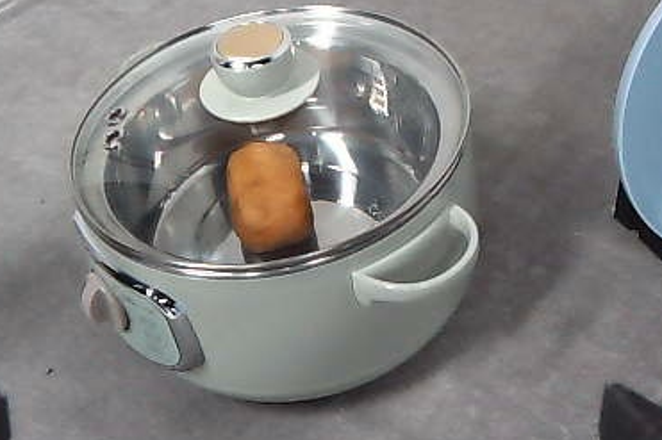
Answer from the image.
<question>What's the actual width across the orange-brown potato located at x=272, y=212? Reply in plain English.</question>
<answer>The estimated width of the orange-brown potato located at x=272, y=212 is 4.8 centimetres.</answer>
